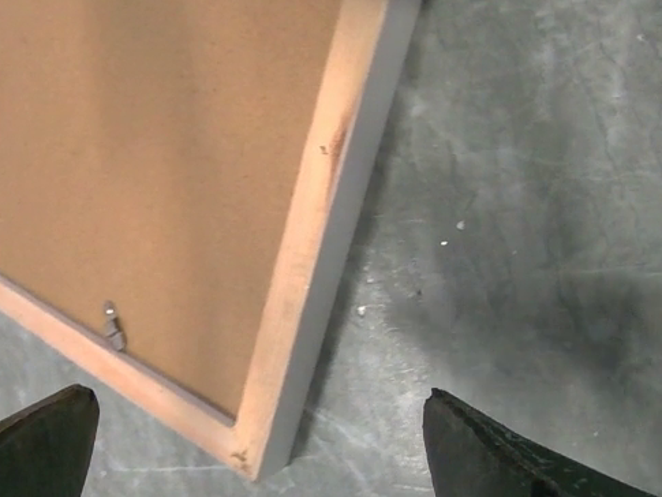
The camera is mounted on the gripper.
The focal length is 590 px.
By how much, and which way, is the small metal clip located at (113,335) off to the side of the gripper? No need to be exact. Roughly 7 centimetres to the left for the small metal clip located at (113,335).
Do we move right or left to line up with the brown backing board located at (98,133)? Left, as far as I can tell.
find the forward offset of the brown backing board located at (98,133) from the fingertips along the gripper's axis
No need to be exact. The brown backing board located at (98,133): 14 centimetres.
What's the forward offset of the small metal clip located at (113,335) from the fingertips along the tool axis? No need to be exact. About 8 centimetres along the axis.
